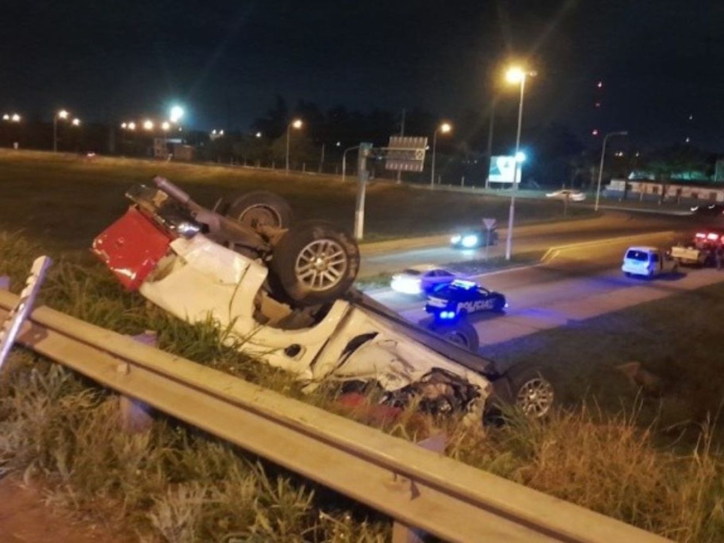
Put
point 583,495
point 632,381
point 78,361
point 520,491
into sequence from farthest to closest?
1. point 632,381
2. point 78,361
3. point 583,495
4. point 520,491

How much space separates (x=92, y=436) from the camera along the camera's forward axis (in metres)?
4.24

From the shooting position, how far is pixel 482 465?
3865 mm

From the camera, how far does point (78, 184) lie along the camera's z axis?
2796 inches

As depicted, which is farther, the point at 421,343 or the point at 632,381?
the point at 632,381

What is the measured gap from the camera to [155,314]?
550cm

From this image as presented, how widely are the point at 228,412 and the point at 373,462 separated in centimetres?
90

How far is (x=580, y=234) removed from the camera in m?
56.3

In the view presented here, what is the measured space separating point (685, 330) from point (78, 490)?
2783cm

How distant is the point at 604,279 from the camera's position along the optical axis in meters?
37.8

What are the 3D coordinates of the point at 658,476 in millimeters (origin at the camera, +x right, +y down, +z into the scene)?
(1391, 964, 3914)

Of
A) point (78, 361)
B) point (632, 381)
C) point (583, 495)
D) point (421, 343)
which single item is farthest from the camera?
point (632, 381)

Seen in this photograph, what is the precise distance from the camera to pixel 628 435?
15.1ft

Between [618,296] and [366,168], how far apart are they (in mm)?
18499

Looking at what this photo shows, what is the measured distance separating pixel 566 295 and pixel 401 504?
31.0m

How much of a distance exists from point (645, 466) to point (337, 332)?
6.44 ft

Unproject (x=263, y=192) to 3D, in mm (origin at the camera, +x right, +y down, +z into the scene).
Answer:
(-784, -624, 6585)

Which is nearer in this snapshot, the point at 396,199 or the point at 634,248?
the point at 634,248

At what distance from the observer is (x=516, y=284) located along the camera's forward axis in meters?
35.0

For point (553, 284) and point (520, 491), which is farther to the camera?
point (553, 284)

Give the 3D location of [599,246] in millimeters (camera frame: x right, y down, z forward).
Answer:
(14118, -1504, 49438)

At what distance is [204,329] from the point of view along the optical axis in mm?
5060

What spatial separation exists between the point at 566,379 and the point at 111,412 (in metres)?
18.3
